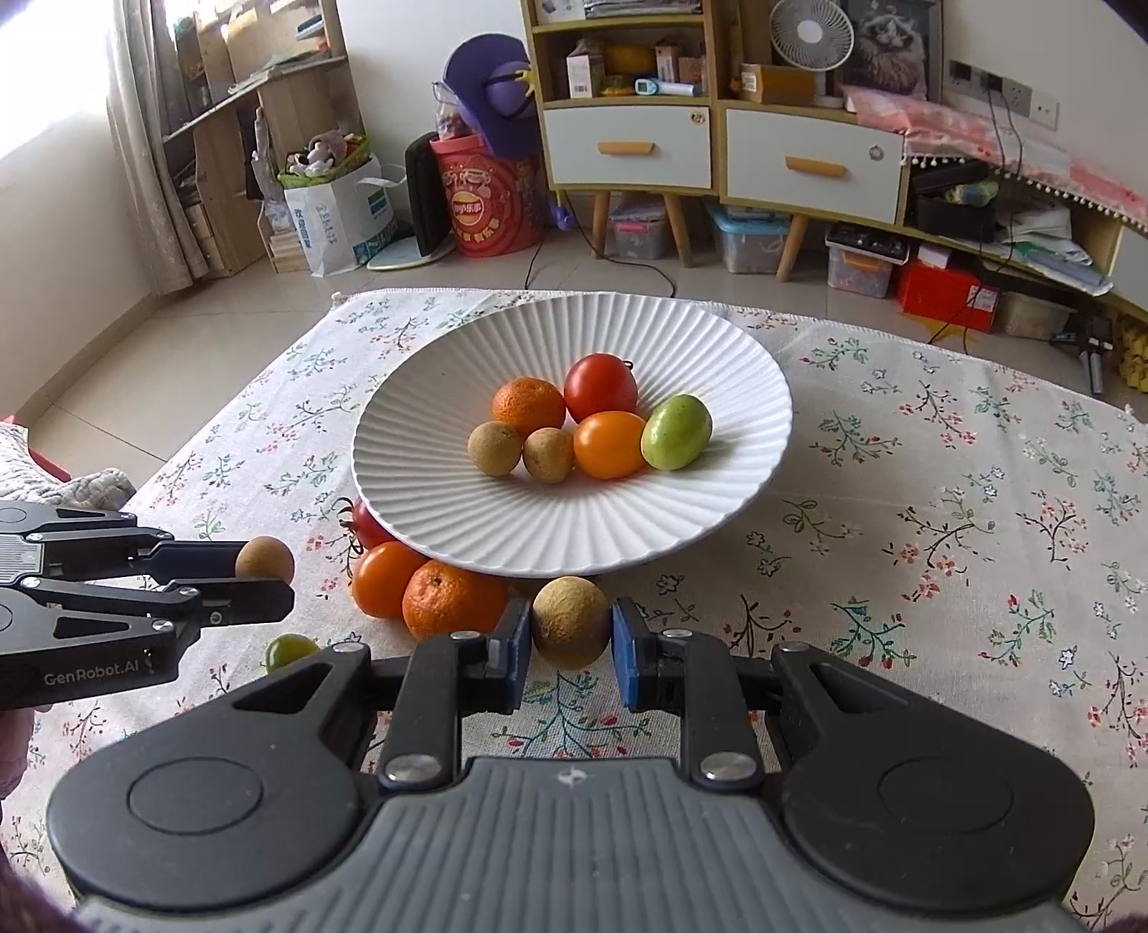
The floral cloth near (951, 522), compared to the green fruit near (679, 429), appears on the right side in the image.
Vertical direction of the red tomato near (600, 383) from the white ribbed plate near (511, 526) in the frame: up
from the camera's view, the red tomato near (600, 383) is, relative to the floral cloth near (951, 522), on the left.
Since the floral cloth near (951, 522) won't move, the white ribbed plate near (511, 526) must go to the right in the image to meet it.
